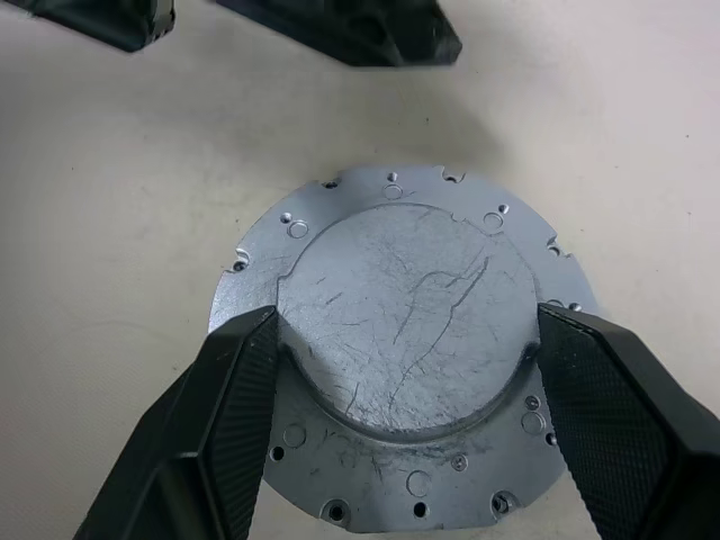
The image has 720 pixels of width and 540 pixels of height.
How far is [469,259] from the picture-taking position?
10.3 cm

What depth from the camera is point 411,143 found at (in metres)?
0.157

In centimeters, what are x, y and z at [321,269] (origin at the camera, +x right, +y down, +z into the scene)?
(-0.8, 0.0, 10.3)

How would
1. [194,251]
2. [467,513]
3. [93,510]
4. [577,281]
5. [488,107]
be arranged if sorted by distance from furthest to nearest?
[488,107] → [194,251] → [577,281] → [467,513] → [93,510]

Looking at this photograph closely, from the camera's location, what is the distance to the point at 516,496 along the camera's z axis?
0.086 metres

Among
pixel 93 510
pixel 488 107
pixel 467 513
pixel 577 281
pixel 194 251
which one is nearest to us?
pixel 93 510

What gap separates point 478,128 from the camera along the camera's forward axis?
0.526 feet

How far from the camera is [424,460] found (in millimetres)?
88

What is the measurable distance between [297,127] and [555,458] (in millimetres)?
127

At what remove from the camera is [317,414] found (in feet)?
0.302

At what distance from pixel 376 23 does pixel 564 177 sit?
8.8 cm

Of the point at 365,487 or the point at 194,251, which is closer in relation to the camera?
the point at 365,487

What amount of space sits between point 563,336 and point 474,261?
2.6 cm

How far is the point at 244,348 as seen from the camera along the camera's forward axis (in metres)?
0.076

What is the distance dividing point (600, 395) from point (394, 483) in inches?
1.61

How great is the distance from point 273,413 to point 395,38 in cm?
9.0

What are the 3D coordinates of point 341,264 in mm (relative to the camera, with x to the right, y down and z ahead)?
(-3, -1, 103)

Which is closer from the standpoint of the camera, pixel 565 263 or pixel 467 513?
pixel 467 513

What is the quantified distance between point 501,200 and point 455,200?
0.040 feet

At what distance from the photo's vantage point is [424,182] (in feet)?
0.386

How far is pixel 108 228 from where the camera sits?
0.142 m

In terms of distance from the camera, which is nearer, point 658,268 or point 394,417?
point 394,417

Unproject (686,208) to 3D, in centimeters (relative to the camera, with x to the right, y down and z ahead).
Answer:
(11.3, -2.1, 15.1)
